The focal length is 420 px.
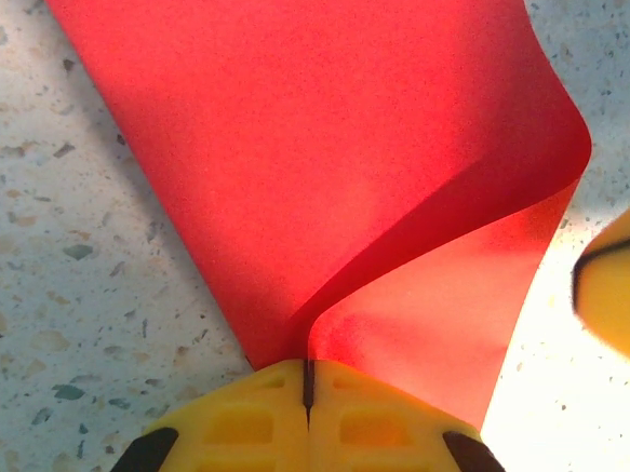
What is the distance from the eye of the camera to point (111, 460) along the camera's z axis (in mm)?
82

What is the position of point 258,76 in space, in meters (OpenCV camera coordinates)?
(-0.011, -0.031, 0.080)

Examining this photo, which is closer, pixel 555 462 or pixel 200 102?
pixel 200 102

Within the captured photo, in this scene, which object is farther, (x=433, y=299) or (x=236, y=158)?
(x=433, y=299)

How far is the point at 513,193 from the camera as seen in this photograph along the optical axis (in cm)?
11.0

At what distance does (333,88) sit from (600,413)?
0.140 metres

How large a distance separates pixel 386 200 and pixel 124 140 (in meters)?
0.055

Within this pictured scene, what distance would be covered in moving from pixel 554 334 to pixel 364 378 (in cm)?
7.8

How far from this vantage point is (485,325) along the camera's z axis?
0.368ft

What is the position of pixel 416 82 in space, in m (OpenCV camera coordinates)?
(0.023, -0.034, 0.094)

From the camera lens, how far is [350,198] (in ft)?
0.302

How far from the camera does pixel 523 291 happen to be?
0.383 feet

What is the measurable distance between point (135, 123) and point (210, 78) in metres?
0.016

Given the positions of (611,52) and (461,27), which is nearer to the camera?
(461,27)

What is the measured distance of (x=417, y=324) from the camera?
0.102 meters

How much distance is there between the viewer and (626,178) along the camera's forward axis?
12.9cm

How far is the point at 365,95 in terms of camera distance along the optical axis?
0.294 ft

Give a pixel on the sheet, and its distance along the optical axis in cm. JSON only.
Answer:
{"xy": [315, 154], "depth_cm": 8.7}
